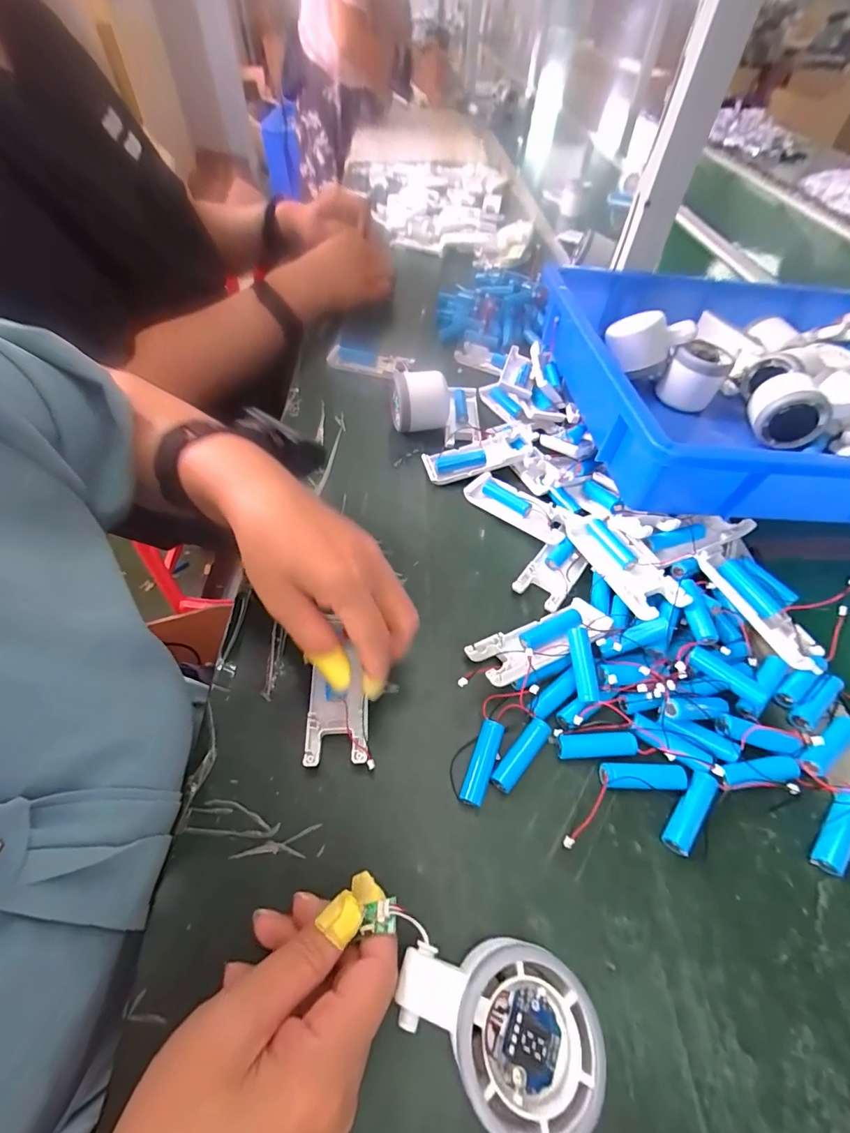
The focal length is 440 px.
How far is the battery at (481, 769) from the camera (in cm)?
27.6
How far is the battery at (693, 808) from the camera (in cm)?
26.5
